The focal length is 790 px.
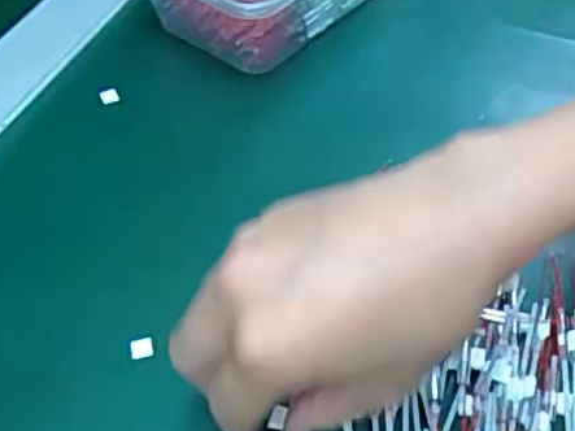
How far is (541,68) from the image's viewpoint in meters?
0.457

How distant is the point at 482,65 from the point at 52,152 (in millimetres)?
249

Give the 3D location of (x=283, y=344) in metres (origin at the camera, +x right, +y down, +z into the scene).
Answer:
(-0.001, 0.038, 0.235)

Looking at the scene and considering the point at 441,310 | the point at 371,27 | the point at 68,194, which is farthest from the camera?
the point at 371,27

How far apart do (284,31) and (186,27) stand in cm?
5.8

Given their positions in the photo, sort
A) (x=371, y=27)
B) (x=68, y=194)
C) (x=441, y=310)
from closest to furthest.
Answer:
(x=441, y=310)
(x=68, y=194)
(x=371, y=27)

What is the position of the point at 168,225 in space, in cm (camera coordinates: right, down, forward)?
(-6.3, 0.5, 43.1)

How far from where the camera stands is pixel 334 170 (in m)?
0.461

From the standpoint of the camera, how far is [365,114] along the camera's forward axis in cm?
46.6

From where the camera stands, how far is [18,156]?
41.6 centimetres

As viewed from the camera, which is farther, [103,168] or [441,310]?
[103,168]

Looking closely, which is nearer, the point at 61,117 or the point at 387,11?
the point at 61,117

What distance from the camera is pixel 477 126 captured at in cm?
46.6

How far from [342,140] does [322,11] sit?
76mm

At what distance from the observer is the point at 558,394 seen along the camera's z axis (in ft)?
1.006

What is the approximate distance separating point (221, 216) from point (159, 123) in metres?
0.063

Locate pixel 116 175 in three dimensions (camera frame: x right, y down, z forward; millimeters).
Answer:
(-91, -22, 431)

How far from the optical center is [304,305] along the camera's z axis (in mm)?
235

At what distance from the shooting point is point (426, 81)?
18.38 inches

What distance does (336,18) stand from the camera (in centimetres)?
47.6

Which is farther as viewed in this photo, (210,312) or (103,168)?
(103,168)

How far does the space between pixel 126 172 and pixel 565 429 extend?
25.8cm

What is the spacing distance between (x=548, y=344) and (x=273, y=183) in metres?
0.190
